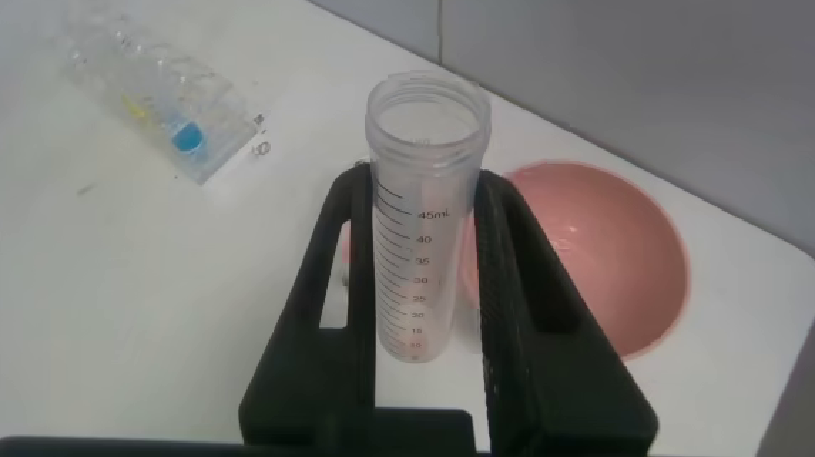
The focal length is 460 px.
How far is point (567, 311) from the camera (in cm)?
8.2
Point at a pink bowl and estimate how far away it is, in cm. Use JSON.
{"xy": [610, 231], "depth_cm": 35.7}
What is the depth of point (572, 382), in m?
0.069
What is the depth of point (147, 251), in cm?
43.0
